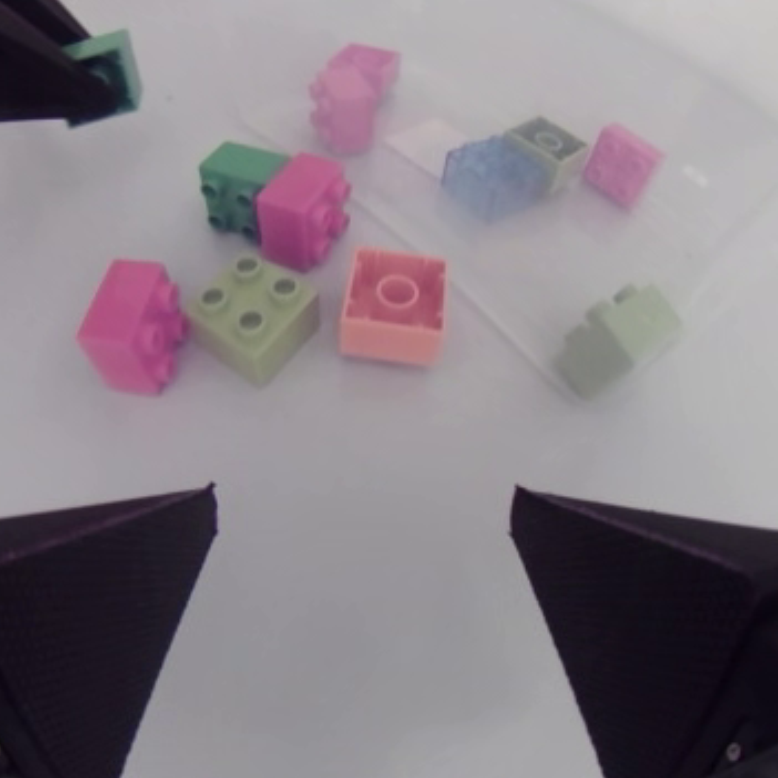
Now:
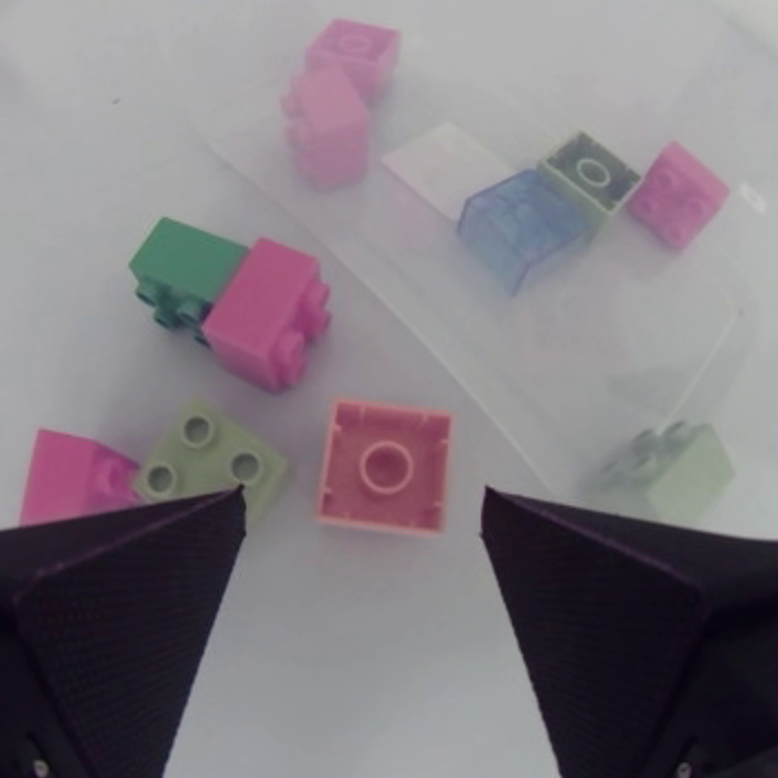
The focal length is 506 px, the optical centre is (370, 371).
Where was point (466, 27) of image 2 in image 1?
[450, 63]
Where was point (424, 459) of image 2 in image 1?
[427, 287]
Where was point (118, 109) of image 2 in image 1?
[173, 103]
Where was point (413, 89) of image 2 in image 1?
[409, 99]
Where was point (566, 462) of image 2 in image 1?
[543, 330]
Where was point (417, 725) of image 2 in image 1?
[430, 549]
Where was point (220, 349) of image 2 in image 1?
[267, 215]
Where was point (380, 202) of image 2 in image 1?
[384, 164]
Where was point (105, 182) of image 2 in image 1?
[163, 146]
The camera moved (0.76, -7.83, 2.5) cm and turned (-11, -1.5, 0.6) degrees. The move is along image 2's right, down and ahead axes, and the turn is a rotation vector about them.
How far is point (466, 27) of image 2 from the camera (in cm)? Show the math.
Match in image 1: (450, 63)
Lens distortion: too large to triangulate
Depth by eye ≈ 22.7 cm
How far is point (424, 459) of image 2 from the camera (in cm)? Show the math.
Match in image 1: (427, 287)
Lens distortion: small
Corrected for the turn = (427, 287) rotated by (11, 1.5, -0.6) degrees = (442, 181)
Shift in y = 181 - 459 = -278 px
Pixels from centre = 181 - 371 = -190 px
Depth = (focal length × move down - pixels from centre × move ahead) / shift = (506 × (-7.83) - (-190) × 2.5) / (-278) = (-3961.98 - (-475)) / (-278) = -3486.98 / (-278) = 12.5 cm
